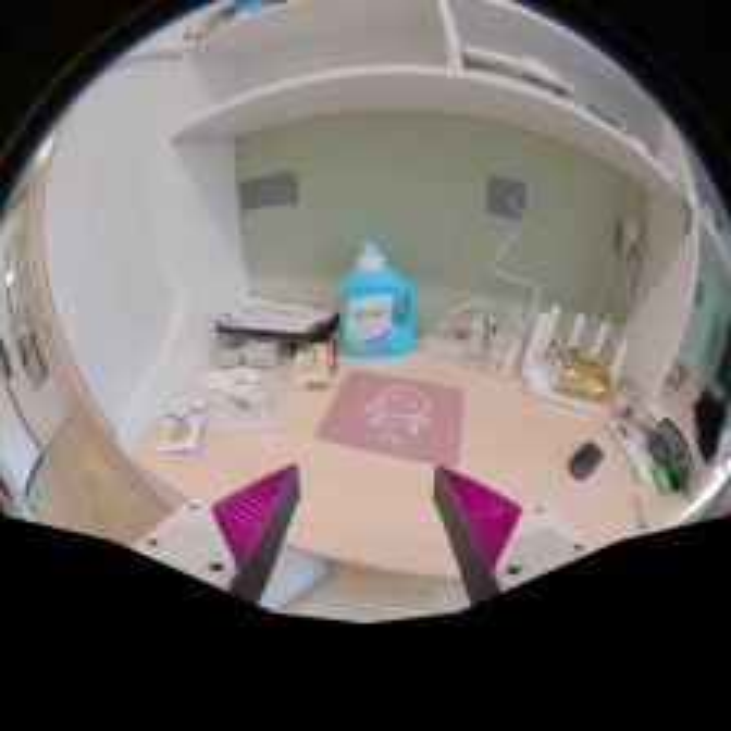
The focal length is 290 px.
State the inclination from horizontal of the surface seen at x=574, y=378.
~51°.
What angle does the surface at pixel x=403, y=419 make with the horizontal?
~1°.
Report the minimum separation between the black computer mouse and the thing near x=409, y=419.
~22.7 cm.
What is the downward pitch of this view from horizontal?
~37°.
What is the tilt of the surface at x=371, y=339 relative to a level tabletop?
~87°.
